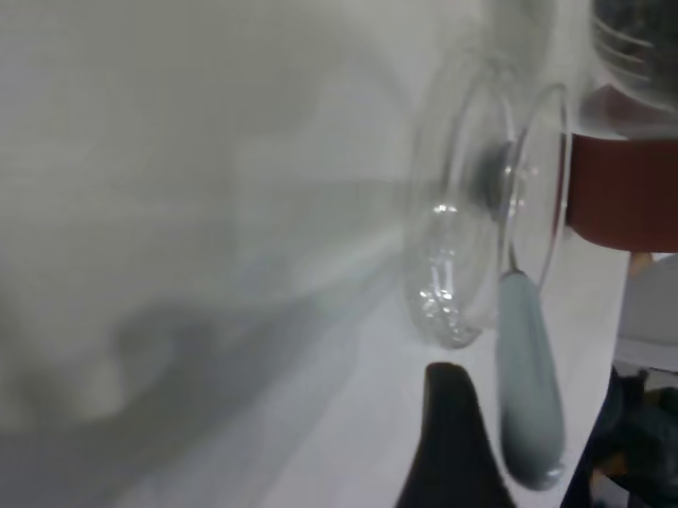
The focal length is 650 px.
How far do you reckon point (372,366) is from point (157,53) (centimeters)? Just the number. 10.3
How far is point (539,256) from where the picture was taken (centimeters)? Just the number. 32.3
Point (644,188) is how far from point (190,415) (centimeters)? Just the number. 29.4
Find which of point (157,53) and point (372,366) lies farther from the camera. point (372,366)
